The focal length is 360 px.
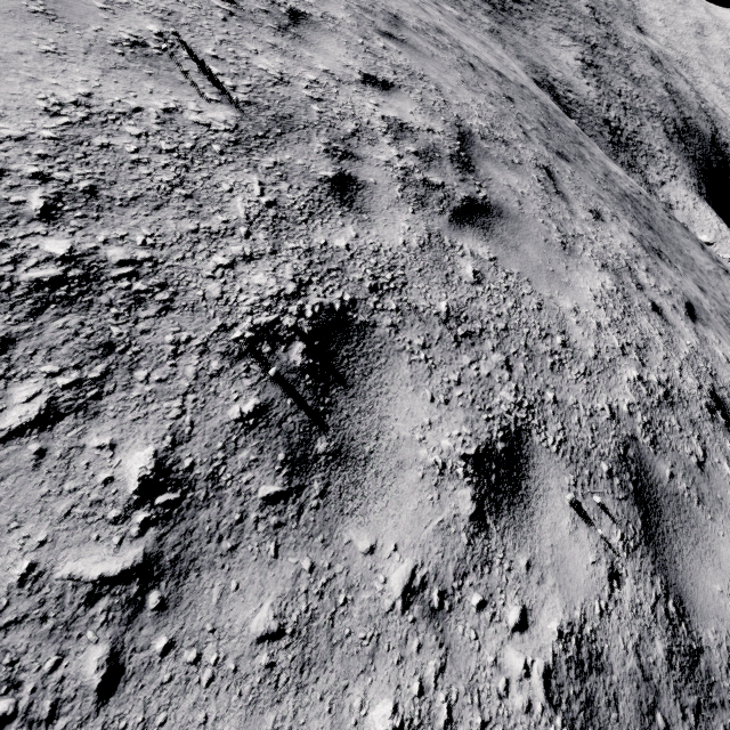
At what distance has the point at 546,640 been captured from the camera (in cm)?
146

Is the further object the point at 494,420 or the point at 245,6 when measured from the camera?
the point at 245,6

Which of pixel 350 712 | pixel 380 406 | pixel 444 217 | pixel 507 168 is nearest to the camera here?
pixel 350 712

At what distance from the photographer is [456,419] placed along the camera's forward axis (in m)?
1.84

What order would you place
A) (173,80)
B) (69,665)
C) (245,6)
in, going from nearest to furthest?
(69,665), (173,80), (245,6)

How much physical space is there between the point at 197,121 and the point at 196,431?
1.86 meters

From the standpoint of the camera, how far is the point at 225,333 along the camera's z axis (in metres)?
1.47

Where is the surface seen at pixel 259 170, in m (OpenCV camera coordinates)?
(-0.61, -1.12, 2.11)

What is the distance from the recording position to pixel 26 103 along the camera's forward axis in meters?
1.58

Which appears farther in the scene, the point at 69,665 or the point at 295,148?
the point at 295,148

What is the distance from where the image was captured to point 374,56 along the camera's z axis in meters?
4.32

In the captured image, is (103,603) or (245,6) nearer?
(103,603)

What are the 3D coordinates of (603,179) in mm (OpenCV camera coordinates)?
(6061, -4701, 9258)

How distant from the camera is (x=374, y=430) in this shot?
1578mm

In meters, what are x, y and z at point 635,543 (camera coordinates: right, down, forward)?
(1.48, 0.98, 2.00)

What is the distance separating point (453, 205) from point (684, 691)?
327 centimetres

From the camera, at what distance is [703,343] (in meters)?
4.40

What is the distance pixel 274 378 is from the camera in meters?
1.41

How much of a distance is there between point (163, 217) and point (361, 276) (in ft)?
3.20

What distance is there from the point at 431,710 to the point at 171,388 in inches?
53.2

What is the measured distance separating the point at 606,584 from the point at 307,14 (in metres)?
5.63

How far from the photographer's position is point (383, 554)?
1.33m

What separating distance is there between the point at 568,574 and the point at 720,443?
2599 millimetres
